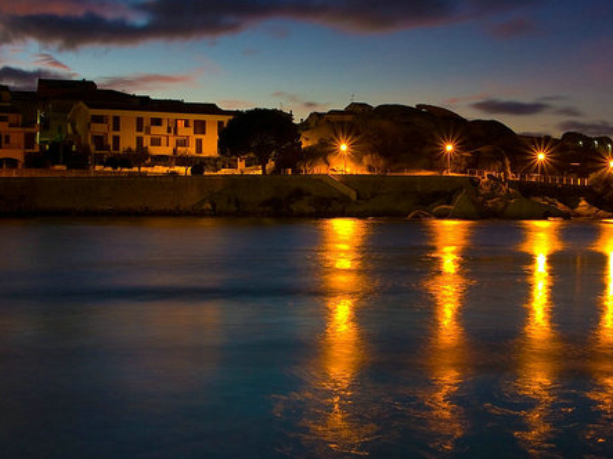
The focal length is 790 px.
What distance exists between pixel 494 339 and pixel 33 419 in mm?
10132

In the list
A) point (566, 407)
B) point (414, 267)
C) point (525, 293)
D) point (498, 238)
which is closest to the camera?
point (566, 407)

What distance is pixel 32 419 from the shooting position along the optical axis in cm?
1117

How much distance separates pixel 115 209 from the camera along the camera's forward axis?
8026cm

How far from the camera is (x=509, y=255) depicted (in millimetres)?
41466

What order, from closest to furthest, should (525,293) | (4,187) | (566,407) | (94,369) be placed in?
(566,407)
(94,369)
(525,293)
(4,187)

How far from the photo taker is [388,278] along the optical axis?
3027cm

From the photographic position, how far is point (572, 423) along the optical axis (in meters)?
10.5

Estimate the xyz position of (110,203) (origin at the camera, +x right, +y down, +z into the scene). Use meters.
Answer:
(-19.75, -2.59, 80.38)

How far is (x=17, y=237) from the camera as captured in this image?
174 ft

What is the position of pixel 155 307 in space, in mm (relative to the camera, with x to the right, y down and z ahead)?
(-4352, 2256, 23151)

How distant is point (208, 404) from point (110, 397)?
1.66 meters

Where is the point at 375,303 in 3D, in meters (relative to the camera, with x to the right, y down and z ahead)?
(2.07, 2.21, 23.73)

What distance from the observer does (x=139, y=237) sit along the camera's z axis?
178ft

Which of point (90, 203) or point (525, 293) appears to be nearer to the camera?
point (525, 293)

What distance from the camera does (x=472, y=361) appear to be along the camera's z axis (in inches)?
591

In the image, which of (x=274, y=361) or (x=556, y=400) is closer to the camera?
(x=556, y=400)

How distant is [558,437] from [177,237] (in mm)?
46487

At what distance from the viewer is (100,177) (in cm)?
7981

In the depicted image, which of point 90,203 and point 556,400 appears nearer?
point 556,400

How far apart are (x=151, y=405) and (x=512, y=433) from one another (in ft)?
17.2

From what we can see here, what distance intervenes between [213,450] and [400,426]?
249cm

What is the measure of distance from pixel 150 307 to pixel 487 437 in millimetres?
14829
